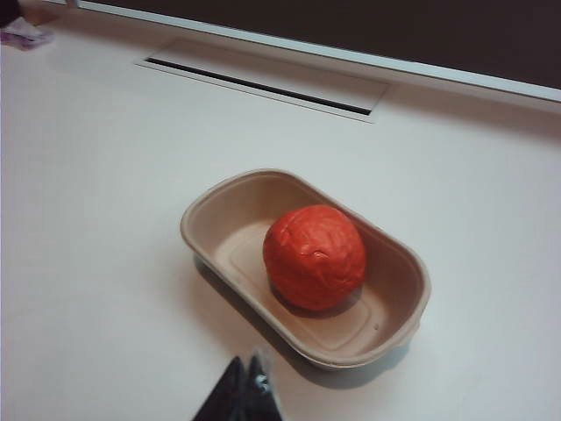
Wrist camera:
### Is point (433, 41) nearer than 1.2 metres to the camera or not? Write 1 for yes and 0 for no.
1

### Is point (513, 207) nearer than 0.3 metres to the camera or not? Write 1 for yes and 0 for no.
0

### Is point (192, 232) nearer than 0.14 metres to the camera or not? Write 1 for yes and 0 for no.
0

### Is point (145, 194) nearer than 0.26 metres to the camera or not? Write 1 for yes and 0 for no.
0

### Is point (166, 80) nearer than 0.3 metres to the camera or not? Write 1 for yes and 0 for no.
0

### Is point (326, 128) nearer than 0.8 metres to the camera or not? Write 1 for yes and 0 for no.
1

